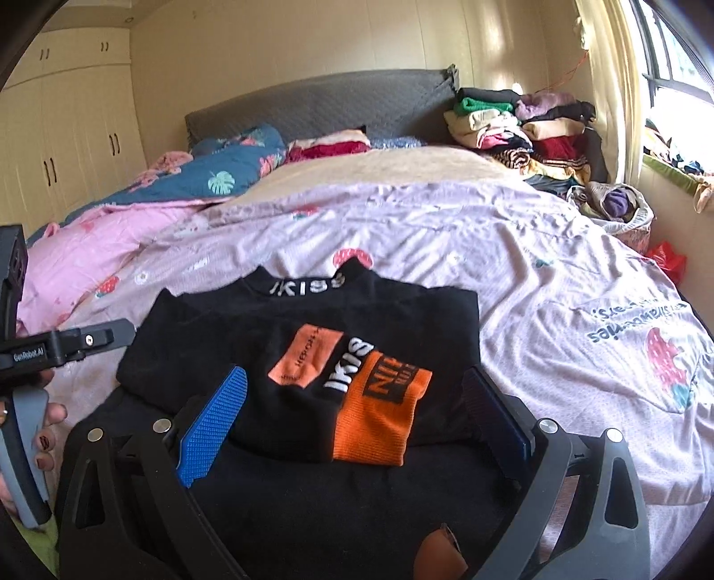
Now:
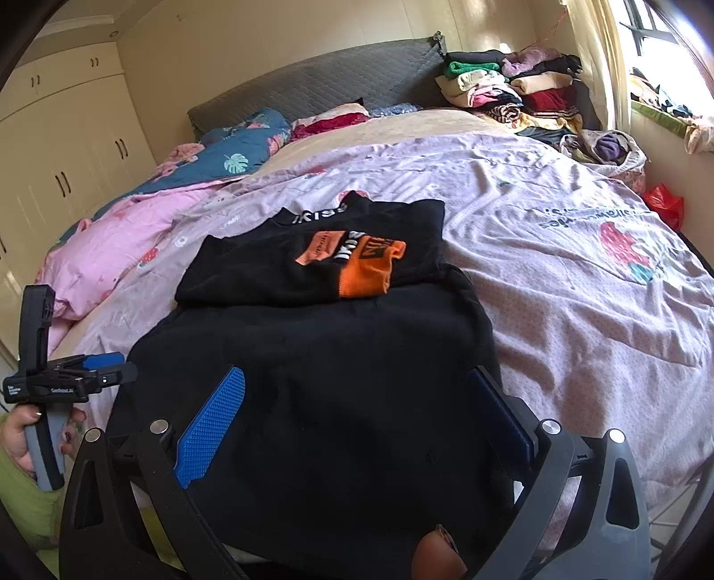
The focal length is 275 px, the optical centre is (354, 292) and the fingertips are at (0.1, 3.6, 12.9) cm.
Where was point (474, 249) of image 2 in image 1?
[520, 381]
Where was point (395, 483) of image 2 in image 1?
out of view
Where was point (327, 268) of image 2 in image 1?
[315, 406]
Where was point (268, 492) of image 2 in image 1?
out of view
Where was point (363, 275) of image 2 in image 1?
[368, 428]
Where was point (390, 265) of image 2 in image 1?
[411, 419]
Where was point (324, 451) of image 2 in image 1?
out of view
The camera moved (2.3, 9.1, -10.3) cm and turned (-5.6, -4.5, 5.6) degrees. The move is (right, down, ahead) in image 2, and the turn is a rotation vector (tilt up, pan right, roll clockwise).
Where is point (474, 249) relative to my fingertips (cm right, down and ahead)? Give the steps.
Same point in image 1: (520, 381)
Lens distortion: too large to triangulate
Depth by eye ≈ 29.0 cm
Right of the camera ≈ 13.7 cm
Down from the camera ≈ -5.0 cm
Offset = (right, down, depth) - fingertips = (13.7, -5.0, 29.0) - (0.1, 3.6, 12.9) = (13.6, -8.6, 16.1) cm
Between the fingers? no
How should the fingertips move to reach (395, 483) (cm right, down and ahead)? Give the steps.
Same point in image 1: out of view, so can't triangulate
Depth by eye ≈ 14.0 cm
Right of the camera ≈ 2.5 cm
Down from the camera ≈ 12.0 cm
Offset = (right, down, depth) - fingertips = (2.5, 12.0, 14.0) - (0.1, 3.6, 12.9) = (2.4, 8.4, 1.1) cm
Between the fingers? no
